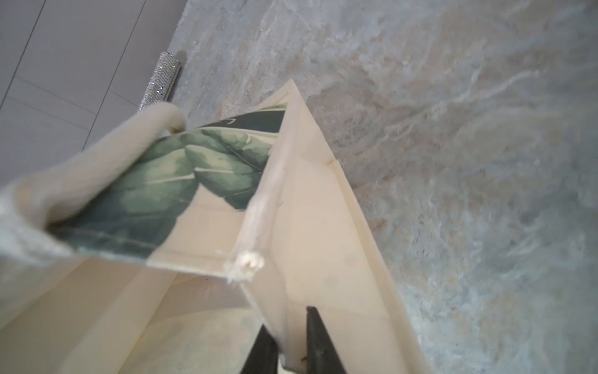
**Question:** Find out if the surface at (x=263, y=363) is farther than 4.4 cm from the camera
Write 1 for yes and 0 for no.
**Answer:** 1

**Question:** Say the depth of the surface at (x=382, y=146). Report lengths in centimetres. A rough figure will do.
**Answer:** 30 cm

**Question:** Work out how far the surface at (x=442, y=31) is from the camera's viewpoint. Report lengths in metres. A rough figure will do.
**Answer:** 0.29 m

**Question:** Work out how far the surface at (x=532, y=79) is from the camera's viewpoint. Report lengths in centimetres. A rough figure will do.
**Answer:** 25 cm

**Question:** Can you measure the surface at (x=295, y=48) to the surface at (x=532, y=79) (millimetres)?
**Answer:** 330 mm

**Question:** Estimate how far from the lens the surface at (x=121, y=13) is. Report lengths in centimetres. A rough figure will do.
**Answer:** 47 cm

